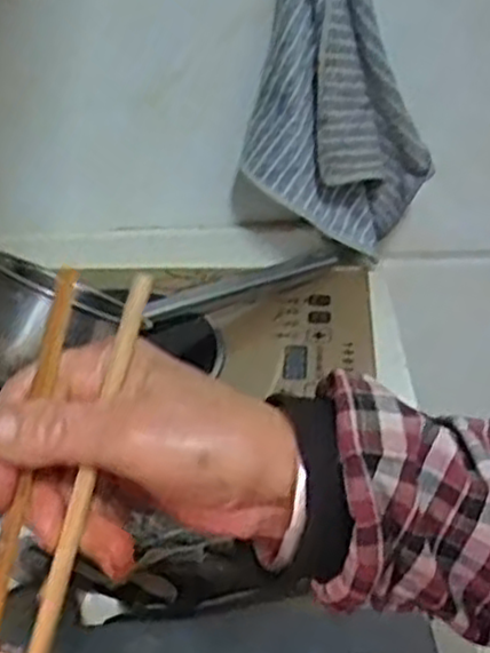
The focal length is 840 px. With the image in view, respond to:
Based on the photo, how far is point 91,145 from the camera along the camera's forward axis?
100.2cm

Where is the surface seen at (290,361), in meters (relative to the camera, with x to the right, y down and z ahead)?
(0.038, 0.030, 0.701)

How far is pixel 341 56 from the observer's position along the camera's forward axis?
0.87 m

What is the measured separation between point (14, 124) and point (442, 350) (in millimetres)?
636

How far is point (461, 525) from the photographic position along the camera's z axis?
0.31m

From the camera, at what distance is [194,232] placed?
41.00 inches

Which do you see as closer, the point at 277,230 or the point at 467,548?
the point at 467,548

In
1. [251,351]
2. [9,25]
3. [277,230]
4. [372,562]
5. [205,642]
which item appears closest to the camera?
[372,562]

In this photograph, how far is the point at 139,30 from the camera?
930mm

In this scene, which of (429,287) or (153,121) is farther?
(429,287)

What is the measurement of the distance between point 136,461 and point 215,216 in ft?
2.51

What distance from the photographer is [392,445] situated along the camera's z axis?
0.30 m

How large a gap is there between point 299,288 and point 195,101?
300 millimetres

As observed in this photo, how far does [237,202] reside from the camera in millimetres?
1012

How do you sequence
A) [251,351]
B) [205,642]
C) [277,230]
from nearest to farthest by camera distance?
[205,642] < [251,351] < [277,230]

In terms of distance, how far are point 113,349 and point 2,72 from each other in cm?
73.6

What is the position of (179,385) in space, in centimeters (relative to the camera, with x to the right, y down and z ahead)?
(-2.4, 2.2, 30.5)

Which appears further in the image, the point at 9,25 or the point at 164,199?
the point at 164,199

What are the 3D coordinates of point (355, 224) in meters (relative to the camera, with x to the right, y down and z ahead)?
(0.126, -0.117, 0.960)

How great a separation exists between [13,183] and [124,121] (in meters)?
0.15

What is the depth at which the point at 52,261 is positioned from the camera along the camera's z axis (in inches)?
41.61

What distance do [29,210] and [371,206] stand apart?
415 mm

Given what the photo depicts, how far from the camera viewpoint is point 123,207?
103.2 cm
